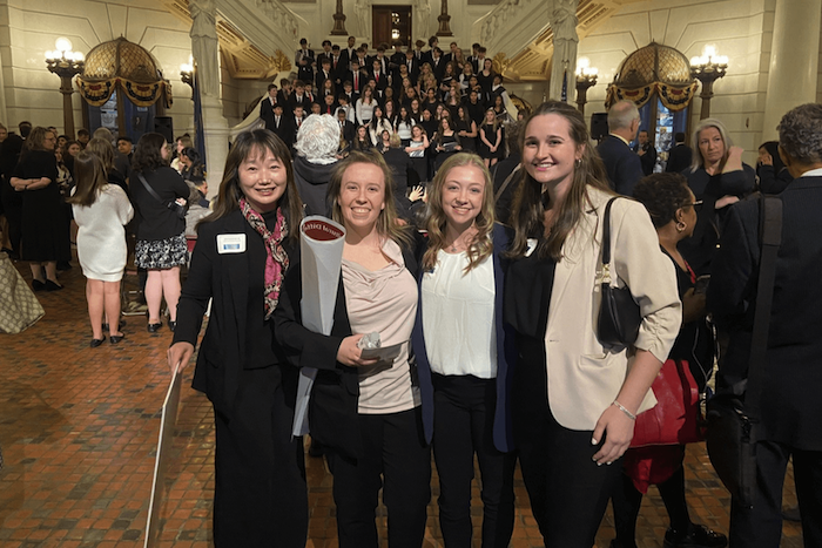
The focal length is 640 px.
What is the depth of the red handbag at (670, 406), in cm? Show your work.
Edges: (669, 358), (669, 445)
True size ~ 30.7 cm
Size in the image = 445 - 358 = 87 px
Depth = focal length * true size / size in the image = 640 * 30.7 / 87 = 225.8 cm
